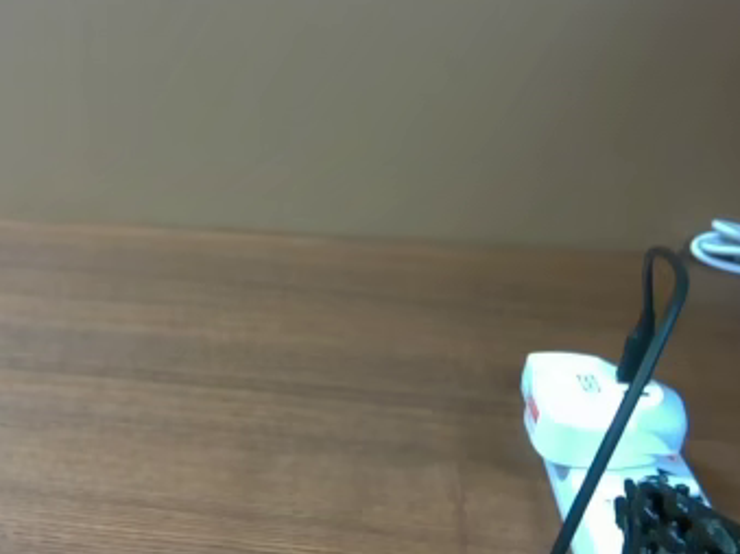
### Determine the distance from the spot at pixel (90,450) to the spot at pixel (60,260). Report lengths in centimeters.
Close to 24.1 cm.

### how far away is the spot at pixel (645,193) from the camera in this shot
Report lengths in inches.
25.2 in from the camera.

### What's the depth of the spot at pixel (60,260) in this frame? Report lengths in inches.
Looks like 21.9 in.

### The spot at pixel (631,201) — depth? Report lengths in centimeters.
64.2 cm or so.

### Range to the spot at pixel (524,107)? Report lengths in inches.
Looks like 23.6 in.

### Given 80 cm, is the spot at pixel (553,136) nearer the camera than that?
yes

